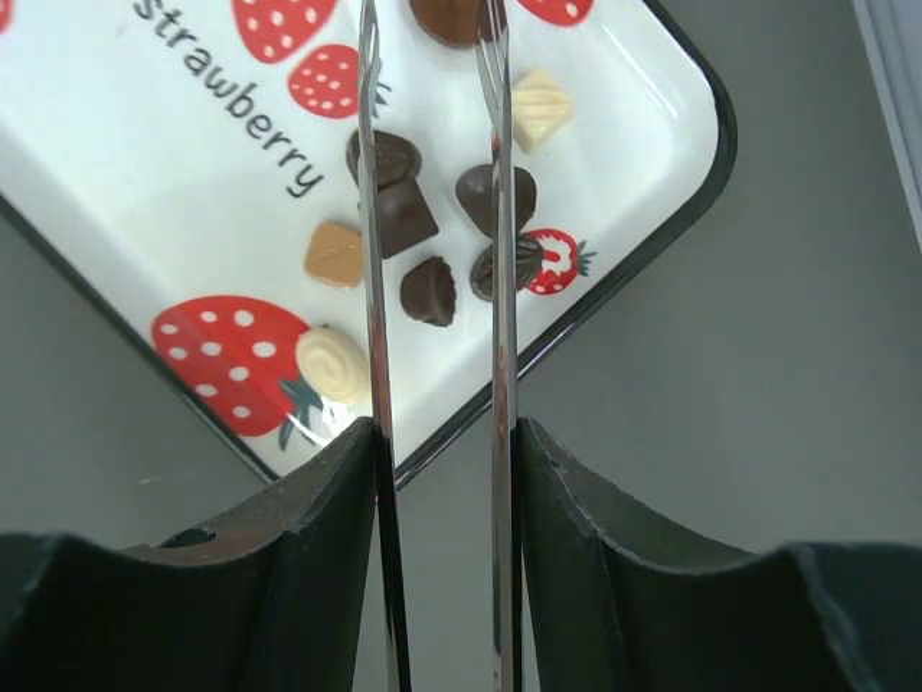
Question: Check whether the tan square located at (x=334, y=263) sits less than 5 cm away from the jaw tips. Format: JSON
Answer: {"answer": false}

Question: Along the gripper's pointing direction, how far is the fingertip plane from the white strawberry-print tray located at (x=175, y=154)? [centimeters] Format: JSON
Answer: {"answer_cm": 14.5}

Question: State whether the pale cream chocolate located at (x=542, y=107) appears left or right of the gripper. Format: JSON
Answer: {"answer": "right"}

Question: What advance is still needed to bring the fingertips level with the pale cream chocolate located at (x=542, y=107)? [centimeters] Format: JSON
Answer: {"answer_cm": 15.8}

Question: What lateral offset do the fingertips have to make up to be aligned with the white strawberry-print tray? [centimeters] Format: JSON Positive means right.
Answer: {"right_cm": -12.2}

